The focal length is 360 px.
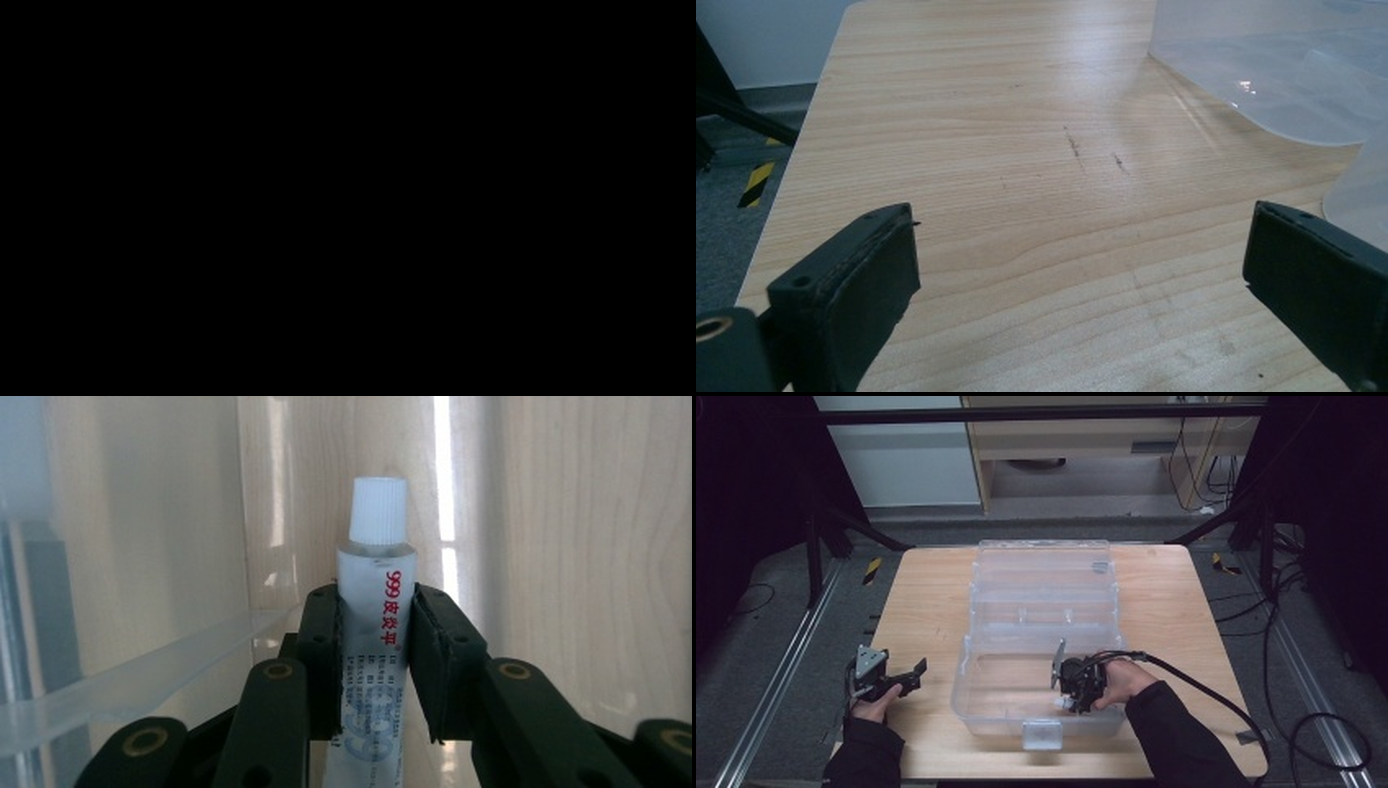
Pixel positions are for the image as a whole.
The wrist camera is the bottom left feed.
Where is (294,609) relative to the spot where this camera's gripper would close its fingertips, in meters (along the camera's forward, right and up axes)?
(0.024, -0.028, 0.000)

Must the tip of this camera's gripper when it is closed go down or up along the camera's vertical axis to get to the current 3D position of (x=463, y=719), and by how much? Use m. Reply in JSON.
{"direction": "down", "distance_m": 0.021}

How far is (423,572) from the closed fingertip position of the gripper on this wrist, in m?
0.032

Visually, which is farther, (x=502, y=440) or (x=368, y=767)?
(x=502, y=440)

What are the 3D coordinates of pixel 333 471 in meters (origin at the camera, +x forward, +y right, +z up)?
(0.130, -0.004, 0.044)

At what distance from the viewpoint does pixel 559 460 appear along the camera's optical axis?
0.413ft

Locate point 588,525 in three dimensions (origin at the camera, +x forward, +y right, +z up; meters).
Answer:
(0.127, 0.088, 0.024)

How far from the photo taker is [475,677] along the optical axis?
75mm

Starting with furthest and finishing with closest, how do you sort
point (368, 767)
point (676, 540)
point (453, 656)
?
point (676, 540) → point (368, 767) → point (453, 656)

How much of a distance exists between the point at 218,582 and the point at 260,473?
0.146 ft

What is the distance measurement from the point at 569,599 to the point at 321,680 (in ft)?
0.342

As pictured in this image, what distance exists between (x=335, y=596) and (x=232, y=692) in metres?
0.073

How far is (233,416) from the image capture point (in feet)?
0.426

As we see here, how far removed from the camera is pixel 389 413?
12.7cm

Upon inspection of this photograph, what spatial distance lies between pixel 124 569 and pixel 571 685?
178mm

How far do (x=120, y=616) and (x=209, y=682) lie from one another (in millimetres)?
44

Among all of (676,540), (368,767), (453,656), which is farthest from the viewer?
(676,540)

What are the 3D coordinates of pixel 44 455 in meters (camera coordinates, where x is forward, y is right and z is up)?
(0.134, -0.115, 0.052)

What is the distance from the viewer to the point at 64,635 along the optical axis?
142 mm

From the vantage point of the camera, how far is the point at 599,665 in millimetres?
132

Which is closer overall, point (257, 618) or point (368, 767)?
point (368, 767)

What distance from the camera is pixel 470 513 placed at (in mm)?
129

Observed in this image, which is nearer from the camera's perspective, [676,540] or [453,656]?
[453,656]

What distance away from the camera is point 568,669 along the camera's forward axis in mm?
133

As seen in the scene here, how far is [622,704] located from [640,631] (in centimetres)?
2.8

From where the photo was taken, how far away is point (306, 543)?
0.438 feet

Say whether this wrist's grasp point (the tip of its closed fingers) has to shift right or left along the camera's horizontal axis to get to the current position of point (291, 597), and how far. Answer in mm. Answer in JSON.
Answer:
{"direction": "left", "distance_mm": 29}
